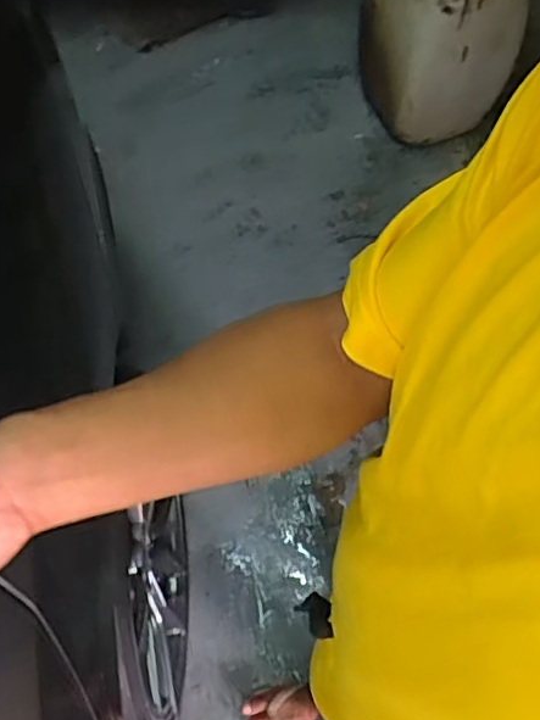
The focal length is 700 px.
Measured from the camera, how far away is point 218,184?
1791mm

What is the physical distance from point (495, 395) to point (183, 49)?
1987 mm

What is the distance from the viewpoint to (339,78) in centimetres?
194.9

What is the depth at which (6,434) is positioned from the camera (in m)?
0.376

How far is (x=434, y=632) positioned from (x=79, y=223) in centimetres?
169.3

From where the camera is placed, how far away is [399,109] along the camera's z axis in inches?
65.92

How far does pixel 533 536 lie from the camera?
25.0 cm

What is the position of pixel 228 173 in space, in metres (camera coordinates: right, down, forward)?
(-0.107, -0.482, 1.811)

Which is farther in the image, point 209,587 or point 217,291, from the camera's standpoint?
point 217,291

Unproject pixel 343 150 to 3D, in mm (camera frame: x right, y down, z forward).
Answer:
(190, -545, 1817)

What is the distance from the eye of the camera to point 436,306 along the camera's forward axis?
332mm

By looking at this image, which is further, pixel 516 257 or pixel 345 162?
pixel 345 162

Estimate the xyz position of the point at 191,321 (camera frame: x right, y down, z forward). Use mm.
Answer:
(-177, -89, 1591)

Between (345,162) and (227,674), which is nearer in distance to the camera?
(227,674)

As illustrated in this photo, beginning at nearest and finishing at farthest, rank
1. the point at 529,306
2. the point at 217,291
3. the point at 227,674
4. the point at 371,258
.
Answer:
the point at 529,306 < the point at 371,258 < the point at 227,674 < the point at 217,291

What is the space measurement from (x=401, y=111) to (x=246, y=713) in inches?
52.76

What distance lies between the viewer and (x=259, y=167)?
5.961ft

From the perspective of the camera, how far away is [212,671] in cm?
127.5

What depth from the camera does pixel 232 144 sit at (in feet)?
6.109

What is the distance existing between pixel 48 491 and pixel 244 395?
0.122 metres

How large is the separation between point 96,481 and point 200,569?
3.278 feet

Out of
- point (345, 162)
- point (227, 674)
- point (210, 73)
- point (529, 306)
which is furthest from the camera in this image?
point (210, 73)

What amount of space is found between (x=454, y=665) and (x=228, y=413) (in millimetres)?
185
